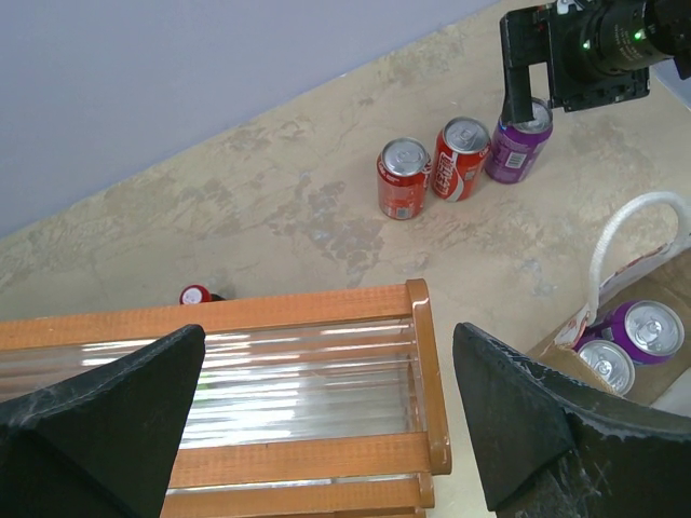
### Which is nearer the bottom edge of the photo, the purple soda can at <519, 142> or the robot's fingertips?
The robot's fingertips

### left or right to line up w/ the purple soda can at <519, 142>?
Right

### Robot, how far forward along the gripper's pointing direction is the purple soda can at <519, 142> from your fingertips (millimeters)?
364 mm

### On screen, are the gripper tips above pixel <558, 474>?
Yes

